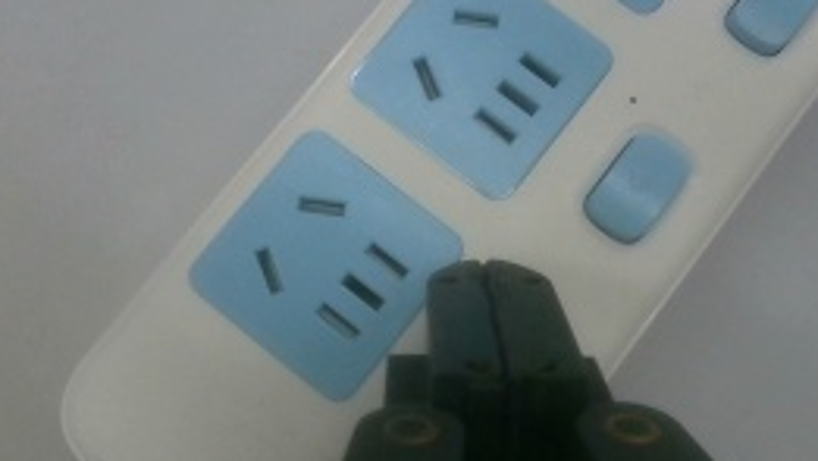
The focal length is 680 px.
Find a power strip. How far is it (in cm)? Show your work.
Position in the image: (540, 123)
Edges: (338, 54), (649, 317)
Apparent span = sqrt((649 - 338)^2 + (317 - 54)^2) = 407 px
True span: about 6.9 cm
Distance from the camera = focal length * true span / apparent span = 680 * 6.9 / 407 = 11.5 cm
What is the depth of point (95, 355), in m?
0.111
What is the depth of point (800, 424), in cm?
14.0
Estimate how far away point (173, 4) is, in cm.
15.0
